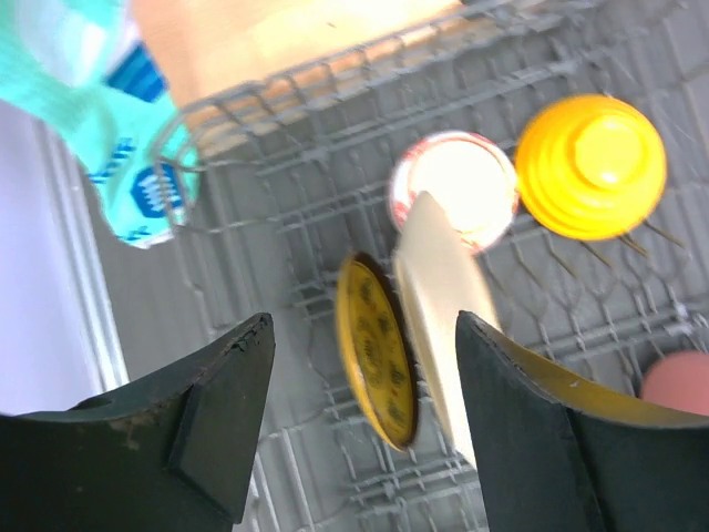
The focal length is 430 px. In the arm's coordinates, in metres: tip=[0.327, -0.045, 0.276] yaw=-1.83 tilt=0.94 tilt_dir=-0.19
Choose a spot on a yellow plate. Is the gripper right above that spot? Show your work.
Yellow plate: at (378, 355)
Spot straight below the gripper: (391, 306)
Error right in the image ≈ -0.010 m
Error up in the image ≈ -0.038 m
Image right, in the arm's axes = (cos(yaw), sin(yaw)) = (cos(-1.83), sin(-1.83)) = (-0.256, -0.967)
Image up, in the arm's axes = (-sin(yaw), cos(yaw)) = (0.967, -0.256)
Move = error right · image right + error up · image up = -0.010 · (-0.256, -0.967) + (-0.038) · (0.967, -0.256) = (-0.034, 0.019) m
New position = tip + move = (0.327, -0.045) + (-0.034, 0.019) = (0.293, -0.026) m
Length of the move = √((-0.034)² + 0.019²) = 0.039 m
Lined up (within 0.02 m)? 0.039 ≥ 0.02, so no
